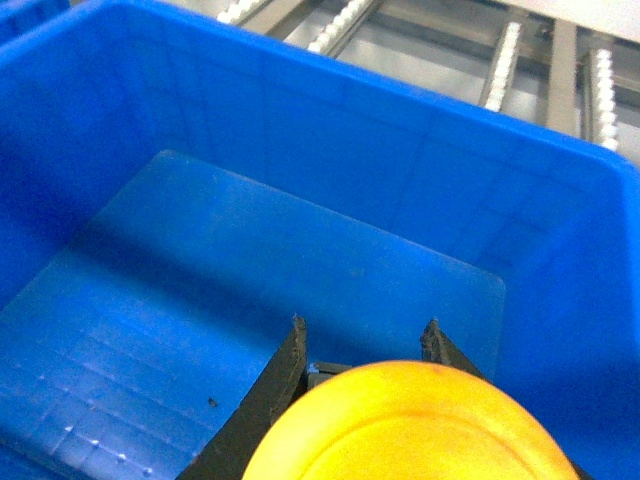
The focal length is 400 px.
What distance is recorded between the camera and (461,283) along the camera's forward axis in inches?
15.00

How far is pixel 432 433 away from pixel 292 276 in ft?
1.01

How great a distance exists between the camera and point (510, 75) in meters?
0.67

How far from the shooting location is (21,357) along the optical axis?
0.31 m

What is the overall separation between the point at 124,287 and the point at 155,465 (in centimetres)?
15.0

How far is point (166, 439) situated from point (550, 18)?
36.28 inches

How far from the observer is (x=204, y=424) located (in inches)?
11.67

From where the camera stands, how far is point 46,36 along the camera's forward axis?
0.28 meters

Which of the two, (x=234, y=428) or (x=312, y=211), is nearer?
(x=234, y=428)

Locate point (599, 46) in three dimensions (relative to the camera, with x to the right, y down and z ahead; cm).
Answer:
(50.8, -38.7, 74.6)

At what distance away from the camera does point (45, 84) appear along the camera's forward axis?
0.29 m

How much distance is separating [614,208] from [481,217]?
0.10 metres

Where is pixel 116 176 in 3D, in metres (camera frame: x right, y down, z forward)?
(-0.209, -0.075, 0.392)

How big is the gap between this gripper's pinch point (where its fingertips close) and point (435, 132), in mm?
233

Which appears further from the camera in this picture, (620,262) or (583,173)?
(583,173)

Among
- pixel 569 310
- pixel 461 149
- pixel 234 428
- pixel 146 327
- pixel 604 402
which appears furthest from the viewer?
pixel 146 327

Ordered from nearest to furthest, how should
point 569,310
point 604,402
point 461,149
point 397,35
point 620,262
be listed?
point 604,402 < point 620,262 < point 569,310 < point 461,149 < point 397,35

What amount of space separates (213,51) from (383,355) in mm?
283

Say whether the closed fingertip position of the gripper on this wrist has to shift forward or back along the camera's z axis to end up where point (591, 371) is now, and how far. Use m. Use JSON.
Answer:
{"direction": "forward", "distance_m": 0.117}

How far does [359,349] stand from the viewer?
34.2 centimetres

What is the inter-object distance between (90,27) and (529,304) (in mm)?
407

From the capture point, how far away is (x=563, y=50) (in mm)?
677

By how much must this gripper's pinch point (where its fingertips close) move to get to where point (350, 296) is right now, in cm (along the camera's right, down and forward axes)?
(1.1, 1.8, 26.6)

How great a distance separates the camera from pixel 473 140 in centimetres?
28.8

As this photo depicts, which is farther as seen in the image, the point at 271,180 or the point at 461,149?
the point at 271,180

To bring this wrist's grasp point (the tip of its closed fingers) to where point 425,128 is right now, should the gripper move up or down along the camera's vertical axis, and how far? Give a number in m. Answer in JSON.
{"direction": "up", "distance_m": 0.114}

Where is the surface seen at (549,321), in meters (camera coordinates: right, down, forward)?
(0.156, 0.049, 0.283)
